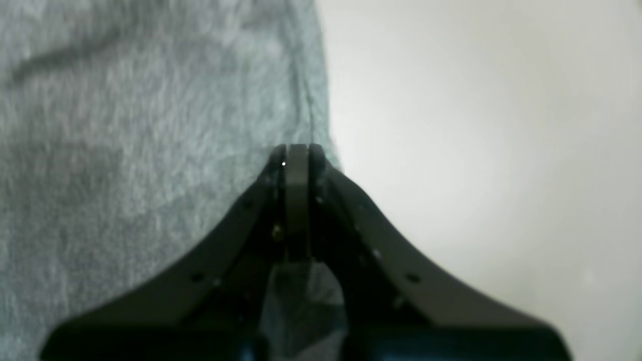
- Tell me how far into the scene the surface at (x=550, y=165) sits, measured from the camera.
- Its depth is about 129 millimetres.
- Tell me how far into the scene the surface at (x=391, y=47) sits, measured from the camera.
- Its depth is about 117 millimetres.
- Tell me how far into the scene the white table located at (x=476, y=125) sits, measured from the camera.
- Its depth is about 124 millimetres.
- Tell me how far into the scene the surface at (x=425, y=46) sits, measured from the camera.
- Its depth is about 119 millimetres.
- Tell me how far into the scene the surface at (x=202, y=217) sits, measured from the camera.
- Its depth is about 113 millimetres.
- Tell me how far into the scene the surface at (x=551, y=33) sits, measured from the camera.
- Its depth is about 126 millimetres.
